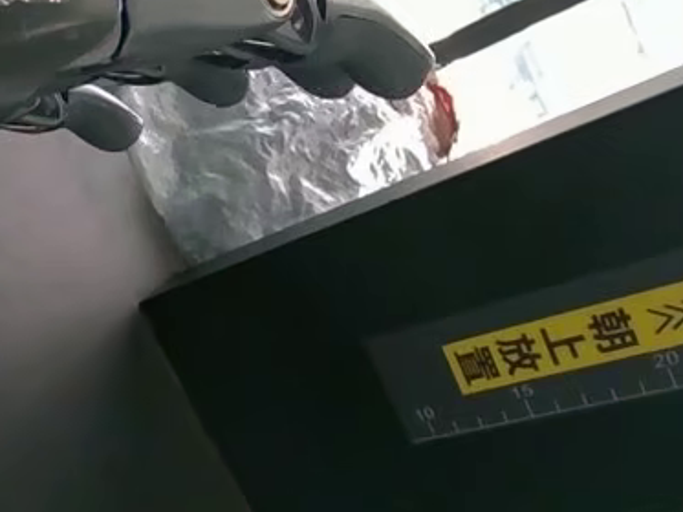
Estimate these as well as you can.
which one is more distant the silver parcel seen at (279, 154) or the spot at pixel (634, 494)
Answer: silver parcel seen at (279, 154)
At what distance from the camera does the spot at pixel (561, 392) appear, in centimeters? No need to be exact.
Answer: 29
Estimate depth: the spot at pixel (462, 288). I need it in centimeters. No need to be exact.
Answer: 29
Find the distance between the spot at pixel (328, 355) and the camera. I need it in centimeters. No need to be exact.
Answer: 31
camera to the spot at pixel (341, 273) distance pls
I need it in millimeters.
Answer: 300
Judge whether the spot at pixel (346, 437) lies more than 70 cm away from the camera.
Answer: no
